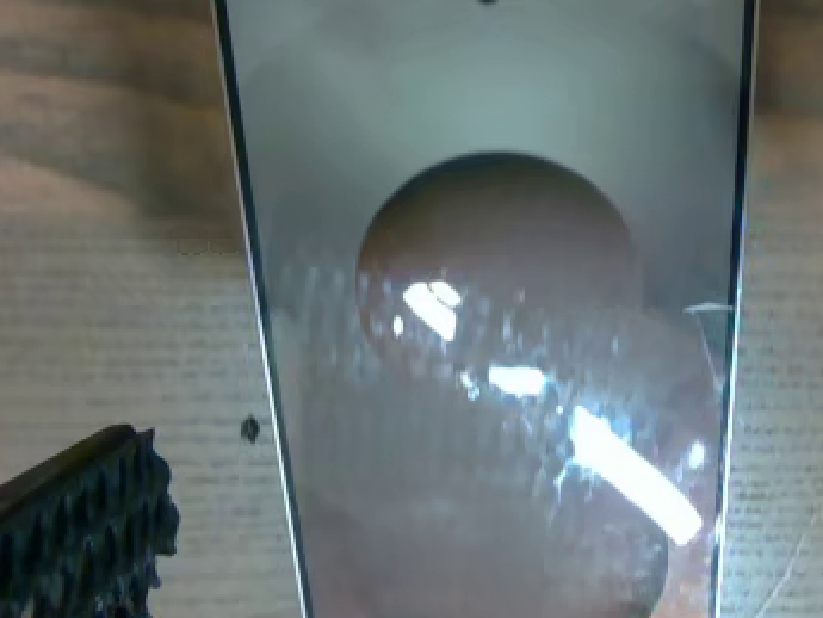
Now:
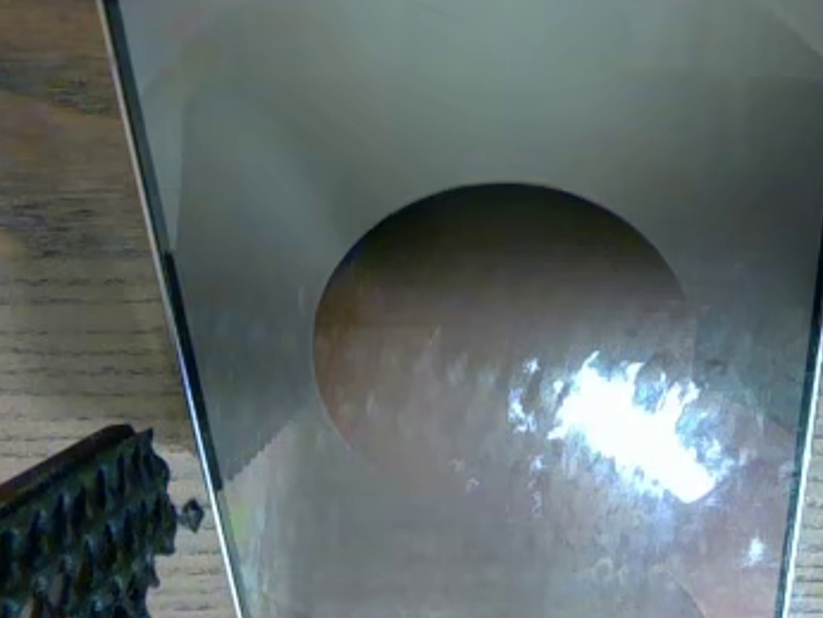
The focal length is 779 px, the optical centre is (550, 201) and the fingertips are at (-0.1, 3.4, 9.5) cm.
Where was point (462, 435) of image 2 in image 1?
[467, 356]
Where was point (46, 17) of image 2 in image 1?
[168, 33]
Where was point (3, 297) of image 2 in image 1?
[123, 247]
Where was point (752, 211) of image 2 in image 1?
[683, 182]
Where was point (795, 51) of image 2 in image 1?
[708, 62]
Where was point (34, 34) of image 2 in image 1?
[159, 46]
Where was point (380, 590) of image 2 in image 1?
[402, 488]
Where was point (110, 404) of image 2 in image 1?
[195, 331]
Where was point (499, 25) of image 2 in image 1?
[496, 39]
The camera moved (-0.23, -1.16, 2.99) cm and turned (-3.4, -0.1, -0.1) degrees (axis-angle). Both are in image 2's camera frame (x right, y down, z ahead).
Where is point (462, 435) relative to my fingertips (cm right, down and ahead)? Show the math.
In image 1: (467, 356)
Lens distortion: small
With the camera's turn undone = (467, 356) rotated by (3.4, 0.1, 0.1) degrees = (469, 308)
Disparity in y = 308 - 435 = -127 px
Pixels from centre = 308 - 201 = 107 px
Depth = (focal length * move down - pixels from centre * move ahead) / disparity = (779 * (-1.16) - 107 * 2.99) / (-127) = (-903.64 - 319.93) / (-127) = -1223.57 / (-127) = 9.6 cm
Right of the camera = (x - centre x) * depth / focal length = (462 - 550) * 9.6 / 779 = -1.1 cm
Down from the camera = (y - centre y) * depth / focal length = (435 - 201) * 9.6 / 779 = 2.9 cm
From the fingertips = (right, down, depth) - fingertips = (-1.1, 2.9, 9.6) - (-0.1, 3.4, 9.5) = (-1.0, -0.5, 0.1) cm
Between the fingers? yes
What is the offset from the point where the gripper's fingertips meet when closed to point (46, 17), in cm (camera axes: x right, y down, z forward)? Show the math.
In image 1: (168, 33)
Lens distortion: small
With the camera's turn undone = (168, 33) rotated by (3.4, 0.1, 0.1) degrees = (164, -17)
Disparity in x = 164 - 46 = 118 px
Pixels from centre = 164 - 550 = -386 px
Depth = (focal length * move right - pixels from centre * move ahead) / disparity = (779 * (-0.23) - (-386) * 2.99) / 118 = (-179.17 - (-1154.14)) / 118 = 974.97 / 118 = 8.3 cm
Right of the camera = (x - centre x) * depth / focal length = (46 - 550) * 8.3 / 779 = -5.4 cm
Down from the camera = (y - centre y) * depth / focal length = (17 - 201) * 8.3 / 779 = -2.0 cm
From the fingertips = (right, down, depth) - fingertips = (-5.4, -2.0, 8.3) - (-0.1, 3.4, 9.5) = (-5.3, -5.4, -1.2) cm
Between the fingers? no
